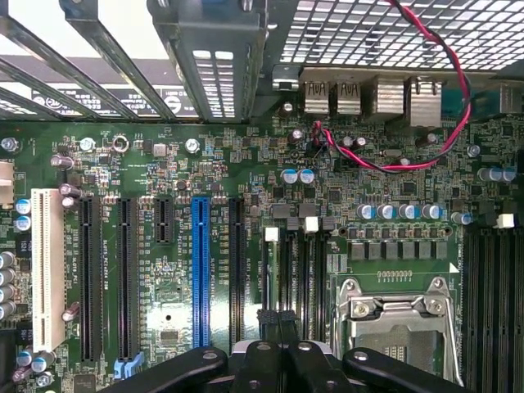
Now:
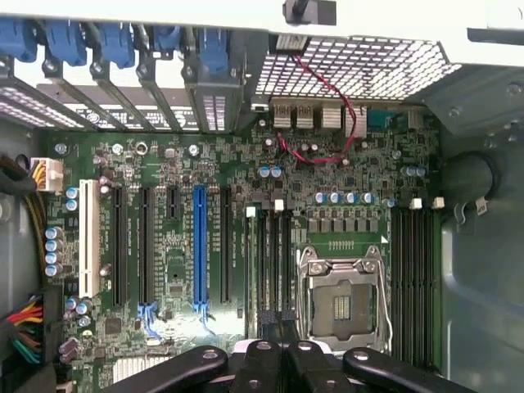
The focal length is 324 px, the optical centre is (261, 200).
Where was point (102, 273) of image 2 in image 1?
[66, 317]
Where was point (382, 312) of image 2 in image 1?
[451, 367]
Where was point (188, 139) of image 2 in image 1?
[185, 131]
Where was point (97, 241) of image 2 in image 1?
[59, 273]
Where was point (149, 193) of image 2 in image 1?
[130, 206]
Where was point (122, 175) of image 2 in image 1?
[94, 181]
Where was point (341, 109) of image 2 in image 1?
[403, 86]
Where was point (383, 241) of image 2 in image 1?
[452, 270]
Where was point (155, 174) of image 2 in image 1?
[139, 179]
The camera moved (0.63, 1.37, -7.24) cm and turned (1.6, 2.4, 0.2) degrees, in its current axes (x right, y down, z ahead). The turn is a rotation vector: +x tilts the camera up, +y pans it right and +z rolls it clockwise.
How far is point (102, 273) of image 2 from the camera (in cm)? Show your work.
Same point in image 1: (66, 317)
Lens distortion: small
With the camera's turn undone = (66, 317) rotated by (-1.6, -2.4, -0.2) degrees = (45, 331)
Disparity in y = 331 - 273 = 58 px
Pixels from centre = 331 - 200 = 131 px
Depth = (focal length · move down - pixels from centre · move ahead) / disparity = (324 · 1.37 - 131 · (-7.24)) / 58 = (443.88 - (-948.44)) / 58 = 1392.32 / 58 = 24.0 cm
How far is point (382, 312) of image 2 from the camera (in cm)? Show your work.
Same point in image 1: (451, 367)
Lens distortion: small
With the camera's turn undone = (451, 367) rotated by (-1.6, -2.4, -0.2) degrees = (436, 374)
Disparity in y = 374 - 312 = 62 px
Pixels from centre = 374 - 200 = 174 px
Depth = (focal length · move down - pixels from centre · move ahead) / disparity = (324 · 1.37 - 174 · (-7.24)) / 62 = (443.88 - (-1259.76)) / 62 = 1703.64 / 62 = 27.5 cm
